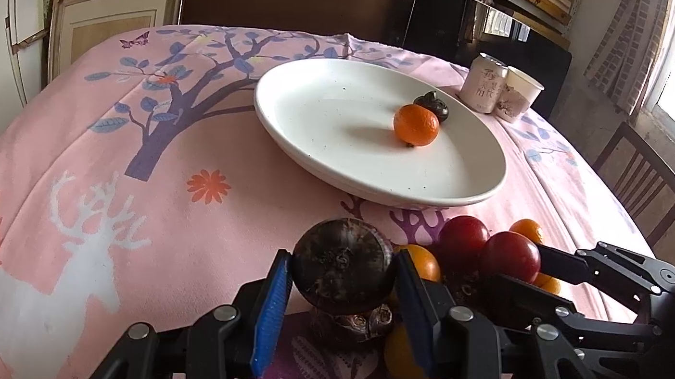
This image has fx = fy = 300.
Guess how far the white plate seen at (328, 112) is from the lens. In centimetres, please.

Close to 30.5 cm.

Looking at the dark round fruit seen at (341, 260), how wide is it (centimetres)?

Probably around 3.9 cm.

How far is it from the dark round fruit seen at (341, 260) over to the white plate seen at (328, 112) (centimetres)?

Approximately 22.1 cm.

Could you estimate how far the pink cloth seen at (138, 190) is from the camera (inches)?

6.9 in.

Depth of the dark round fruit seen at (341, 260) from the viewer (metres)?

Looks like 0.111 m.

